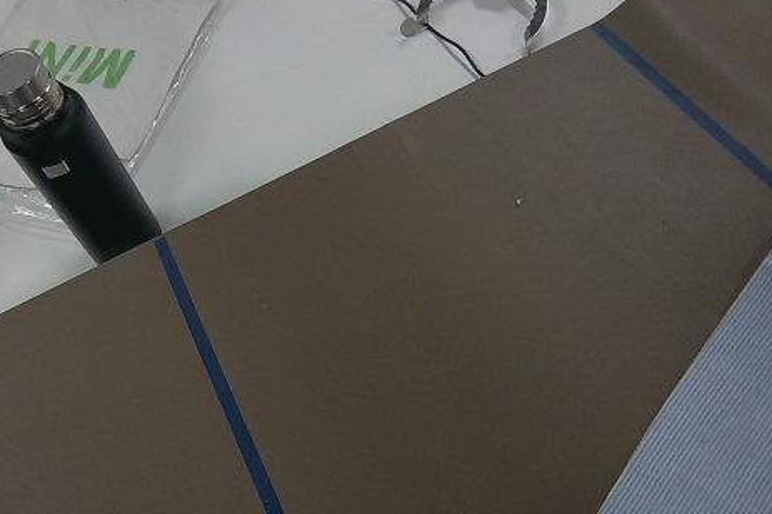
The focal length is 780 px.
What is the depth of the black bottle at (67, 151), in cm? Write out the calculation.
True span ≈ 6.7 cm
Endpoints: (28, 176), (102, 130)
Span in the image = √((102 − 28)² + (176 − 130)²) = 87 px
Distance = focal length × true span ÷ span in the image = 780 × 6.7 ÷ 87 = 60.1 cm
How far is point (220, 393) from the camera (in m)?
0.53
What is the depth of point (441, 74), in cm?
79.3
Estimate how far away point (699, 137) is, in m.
0.56
